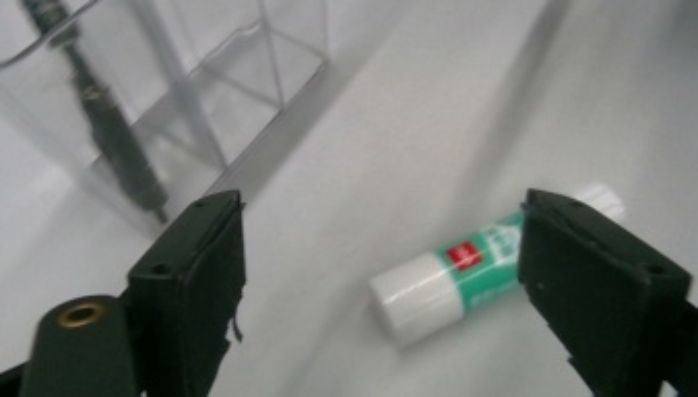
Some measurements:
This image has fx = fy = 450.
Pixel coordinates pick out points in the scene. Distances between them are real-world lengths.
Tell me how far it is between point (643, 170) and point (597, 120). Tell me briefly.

About 3.0 cm.

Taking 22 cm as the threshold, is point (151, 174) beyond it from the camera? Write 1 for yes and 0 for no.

0

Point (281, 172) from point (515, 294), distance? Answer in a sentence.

It's about 11.0 cm.

